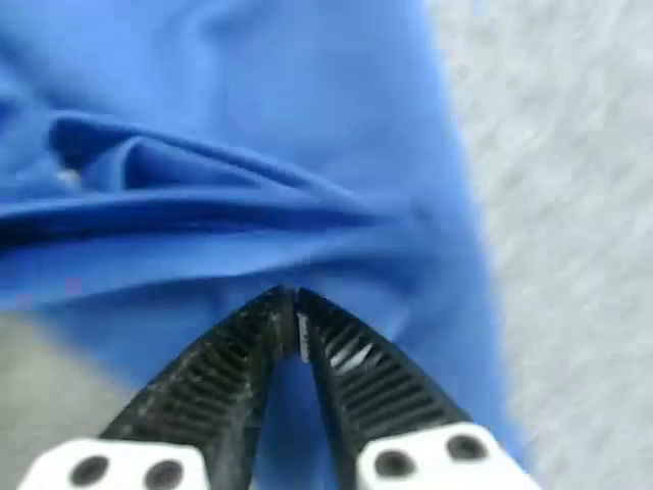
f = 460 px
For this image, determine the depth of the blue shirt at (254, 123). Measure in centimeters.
13.2 centimeters
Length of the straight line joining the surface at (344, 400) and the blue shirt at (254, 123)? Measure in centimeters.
8.1 centimeters
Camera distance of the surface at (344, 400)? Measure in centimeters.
9.1 centimeters
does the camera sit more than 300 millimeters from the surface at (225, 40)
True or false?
False
